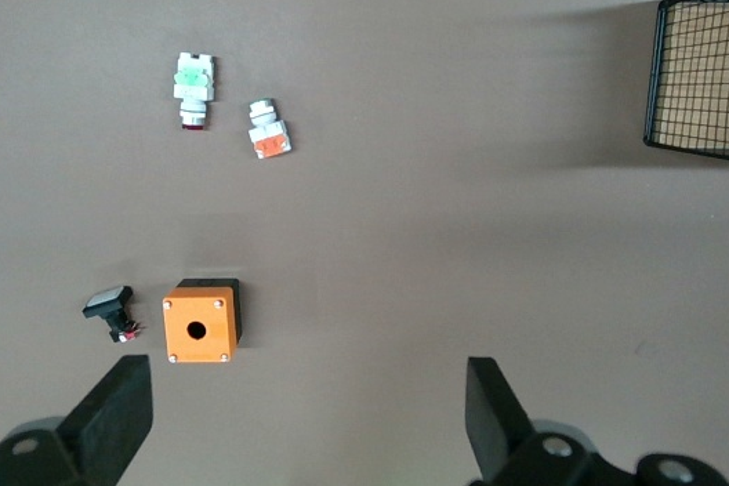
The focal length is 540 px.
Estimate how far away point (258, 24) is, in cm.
59.4
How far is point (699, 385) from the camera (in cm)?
64.9
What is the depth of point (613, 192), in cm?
61.2
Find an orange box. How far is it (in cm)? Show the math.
Pixel: (202, 309)
Endpoints: (202, 279), (202, 361)
Span in the image = 361 - 279 = 82 px
Physical span: about 9.3 cm
Depth = focal length * physical span / span in the image = 540 * 9.3 / 82 = 61.2 cm
